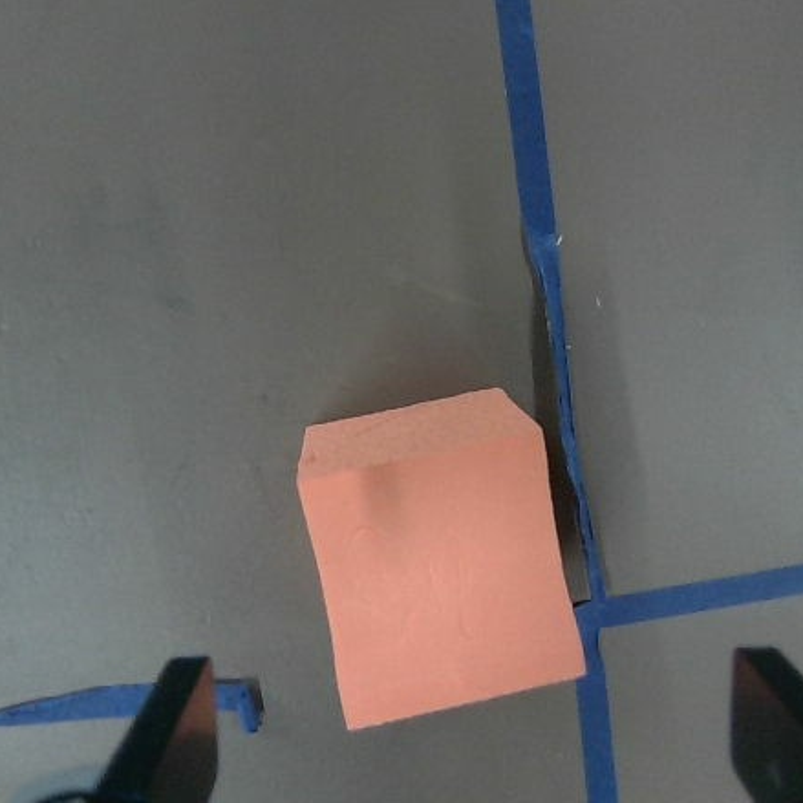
Projected onto the approach axis, the distance from the fingertips to the orange block comes to 4 centimeters.
